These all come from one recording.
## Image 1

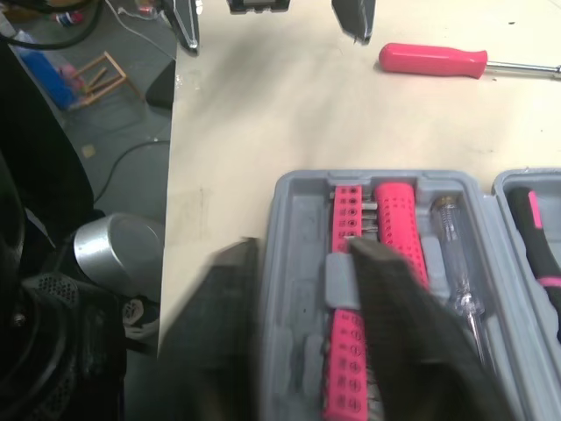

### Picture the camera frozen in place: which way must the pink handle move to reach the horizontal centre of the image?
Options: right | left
left

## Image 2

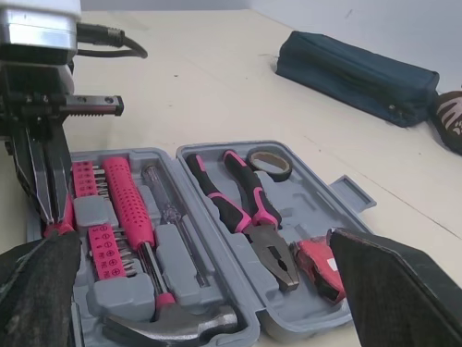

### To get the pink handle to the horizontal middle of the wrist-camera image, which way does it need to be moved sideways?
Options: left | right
right

